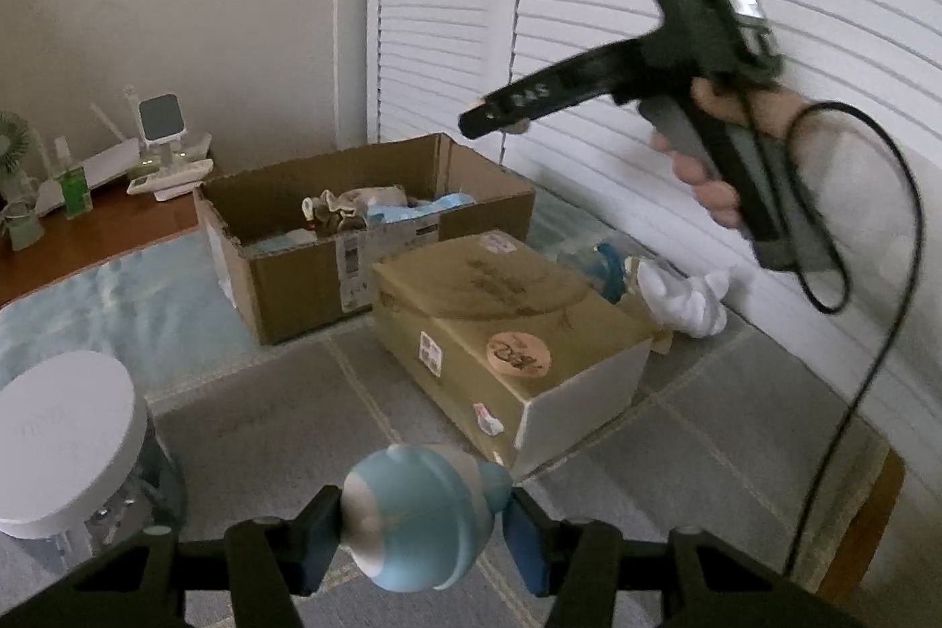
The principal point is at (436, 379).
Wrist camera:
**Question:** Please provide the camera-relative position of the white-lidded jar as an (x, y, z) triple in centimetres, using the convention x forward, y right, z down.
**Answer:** (16.8, -15.6, 2.5)

